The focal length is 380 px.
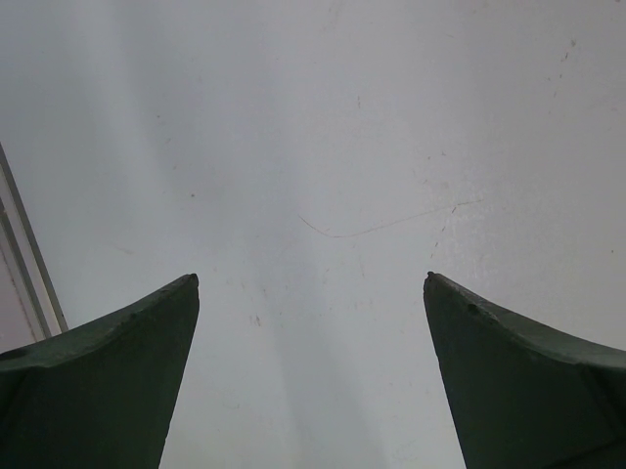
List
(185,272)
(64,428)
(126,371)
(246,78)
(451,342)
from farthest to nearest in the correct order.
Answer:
(185,272) → (246,78) → (451,342) → (126,371) → (64,428)

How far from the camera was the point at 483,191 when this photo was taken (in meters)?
0.34

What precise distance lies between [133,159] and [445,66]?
0.27 meters

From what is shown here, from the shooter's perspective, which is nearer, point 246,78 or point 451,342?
point 451,342

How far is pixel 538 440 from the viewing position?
7.3cm

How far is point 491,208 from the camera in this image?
341 mm

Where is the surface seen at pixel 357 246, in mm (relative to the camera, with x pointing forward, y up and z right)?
(342, -13, 38)

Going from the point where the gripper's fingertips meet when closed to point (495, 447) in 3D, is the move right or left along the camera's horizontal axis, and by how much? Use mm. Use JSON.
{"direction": "right", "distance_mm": 46}

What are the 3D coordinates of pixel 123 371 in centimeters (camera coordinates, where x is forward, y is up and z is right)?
(9.0, -3.4, -4.6)

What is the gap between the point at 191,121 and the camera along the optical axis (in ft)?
1.03

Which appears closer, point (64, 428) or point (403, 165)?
point (64, 428)

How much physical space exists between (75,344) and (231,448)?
0.36m

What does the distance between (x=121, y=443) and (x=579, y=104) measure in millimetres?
398

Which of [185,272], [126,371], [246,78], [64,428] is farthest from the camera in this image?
[185,272]

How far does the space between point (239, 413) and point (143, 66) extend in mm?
328

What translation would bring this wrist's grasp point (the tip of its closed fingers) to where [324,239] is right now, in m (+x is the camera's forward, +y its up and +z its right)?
(0.190, 0.010, 0.010)

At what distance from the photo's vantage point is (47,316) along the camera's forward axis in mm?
353

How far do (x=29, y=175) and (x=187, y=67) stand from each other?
16.3 cm

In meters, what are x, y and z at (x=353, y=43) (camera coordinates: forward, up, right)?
(0.308, 0.154, 0.032)

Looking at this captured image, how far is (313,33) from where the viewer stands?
0.30 meters

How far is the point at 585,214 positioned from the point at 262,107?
1.012ft

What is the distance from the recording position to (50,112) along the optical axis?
0.31 meters

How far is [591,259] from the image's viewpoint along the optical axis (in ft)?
1.16

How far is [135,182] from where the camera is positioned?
322 mm

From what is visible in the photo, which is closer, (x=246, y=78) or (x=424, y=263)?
(x=246, y=78)

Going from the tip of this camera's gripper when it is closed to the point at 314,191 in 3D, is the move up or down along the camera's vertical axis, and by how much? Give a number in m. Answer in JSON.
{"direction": "up", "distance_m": 0.053}

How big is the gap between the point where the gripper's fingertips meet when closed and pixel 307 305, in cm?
20.9
